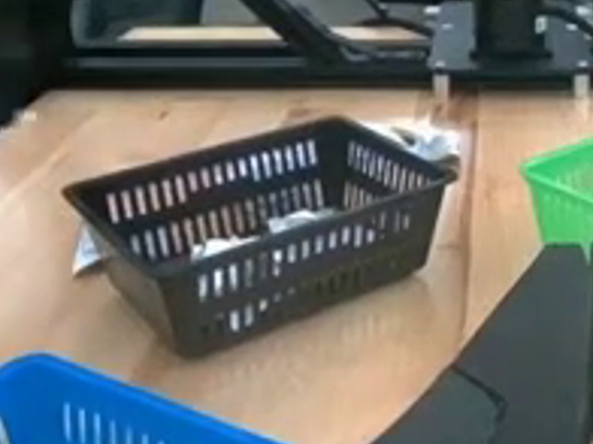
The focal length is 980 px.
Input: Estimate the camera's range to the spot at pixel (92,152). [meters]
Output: About 0.696 m
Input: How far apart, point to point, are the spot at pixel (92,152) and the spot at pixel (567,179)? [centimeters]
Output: About 34.1 cm
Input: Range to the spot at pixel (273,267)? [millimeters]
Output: About 448 mm
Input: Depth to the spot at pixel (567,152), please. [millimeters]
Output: About 486 mm
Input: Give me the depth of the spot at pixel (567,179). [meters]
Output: About 0.488 m
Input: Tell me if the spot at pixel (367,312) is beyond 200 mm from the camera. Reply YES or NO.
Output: YES
